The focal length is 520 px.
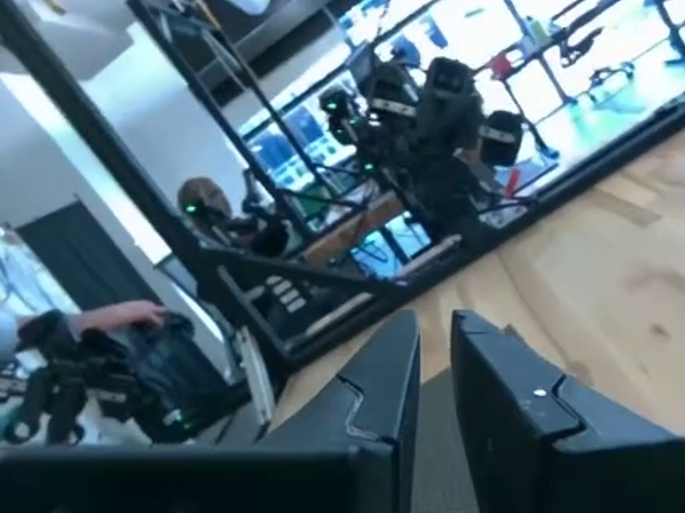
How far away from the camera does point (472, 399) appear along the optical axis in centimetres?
8.8

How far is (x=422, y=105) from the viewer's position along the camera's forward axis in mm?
574

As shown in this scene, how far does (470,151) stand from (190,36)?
9.773ft

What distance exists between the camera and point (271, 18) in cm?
382.4

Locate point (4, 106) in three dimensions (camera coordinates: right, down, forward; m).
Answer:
(-2.082, -0.930, 3.415)

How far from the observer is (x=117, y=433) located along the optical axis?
2.757 feet

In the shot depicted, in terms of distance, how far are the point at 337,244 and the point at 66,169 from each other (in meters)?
2.361

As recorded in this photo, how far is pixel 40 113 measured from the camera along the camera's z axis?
3.432 metres

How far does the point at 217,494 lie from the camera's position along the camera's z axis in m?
0.035

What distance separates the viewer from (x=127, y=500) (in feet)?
0.116

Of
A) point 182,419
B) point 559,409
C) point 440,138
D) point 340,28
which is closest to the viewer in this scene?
point 559,409

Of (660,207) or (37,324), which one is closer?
(660,207)

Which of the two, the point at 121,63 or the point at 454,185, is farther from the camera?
the point at 121,63

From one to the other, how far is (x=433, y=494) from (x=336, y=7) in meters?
3.974

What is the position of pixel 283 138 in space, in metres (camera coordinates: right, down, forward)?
(-0.345, -0.705, 3.164)

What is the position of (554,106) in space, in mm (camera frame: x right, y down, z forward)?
(1613, -1142, 3812)

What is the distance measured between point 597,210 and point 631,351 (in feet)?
0.993

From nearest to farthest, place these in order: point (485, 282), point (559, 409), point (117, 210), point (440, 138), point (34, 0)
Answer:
point (559, 409), point (440, 138), point (485, 282), point (34, 0), point (117, 210)

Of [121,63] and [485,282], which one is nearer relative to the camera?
[485,282]

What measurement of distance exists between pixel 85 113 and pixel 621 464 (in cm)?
78.5

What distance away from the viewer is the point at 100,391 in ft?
2.599

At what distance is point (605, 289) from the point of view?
0.463m

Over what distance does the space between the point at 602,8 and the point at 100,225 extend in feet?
12.549
